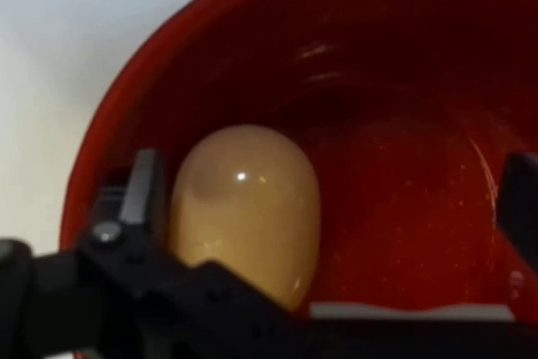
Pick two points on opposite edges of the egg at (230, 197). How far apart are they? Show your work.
Real size ≈ 5.0 cm
Edges: (178, 174), (320, 236)
Size in pixels = √((320 − 178)² + (236 − 174)²) = 155 px
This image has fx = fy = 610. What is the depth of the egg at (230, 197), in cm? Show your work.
Distance from the camera = focal length × real size ÷ size in pixels = 610 × 5.0 ÷ 155 = 19.7 cm
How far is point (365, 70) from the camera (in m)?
0.198
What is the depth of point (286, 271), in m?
0.185
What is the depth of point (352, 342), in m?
0.080
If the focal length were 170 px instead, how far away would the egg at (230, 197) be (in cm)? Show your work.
Distance from the camera = focal length × real size ÷ size in pixels = 170 × 5.0 ÷ 155 = 5.5 cm
